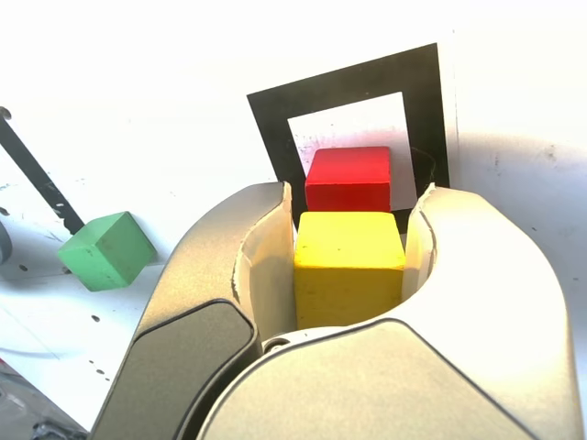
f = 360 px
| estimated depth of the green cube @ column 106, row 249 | 24 centimeters |
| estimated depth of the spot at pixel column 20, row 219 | 30 centimeters |
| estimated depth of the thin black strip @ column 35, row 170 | 26 centimeters |
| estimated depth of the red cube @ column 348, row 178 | 17 centimeters |
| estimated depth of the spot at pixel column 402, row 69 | 17 centimeters |
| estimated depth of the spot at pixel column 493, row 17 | 15 centimeters |
